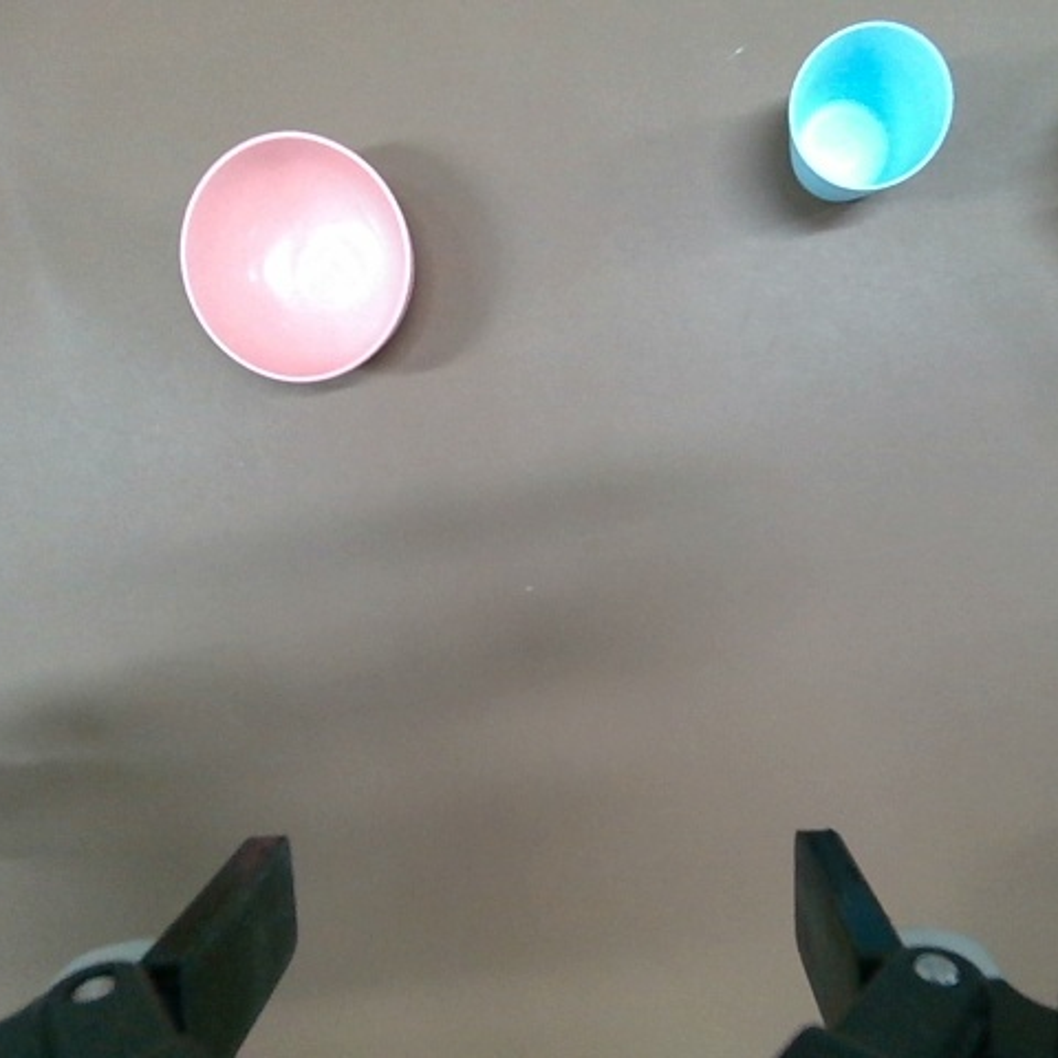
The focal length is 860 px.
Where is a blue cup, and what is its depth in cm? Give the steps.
Location: (871, 93)
Edge pixels: (790, 112), (951, 112)
Span in pixels = 951 - 790 = 161 px
Actual span ≈ 8.3 cm
Distance = focal length · actual span / span in pixels = 860 · 8.3 / 161 = 44.3 cm
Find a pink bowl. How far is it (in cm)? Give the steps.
Location: (294, 247)
Edge pixels: (208, 170), (383, 344)
Span in pixels = √((383 - 208)² + (344 - 170)²) = 247 px
Actual span ≈ 13.6 cm
Distance = focal length · actual span / span in pixels = 860 · 13.6 / 247 = 47.4 cm
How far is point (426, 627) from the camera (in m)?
0.56
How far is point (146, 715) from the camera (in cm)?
59.5
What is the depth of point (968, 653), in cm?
52.8
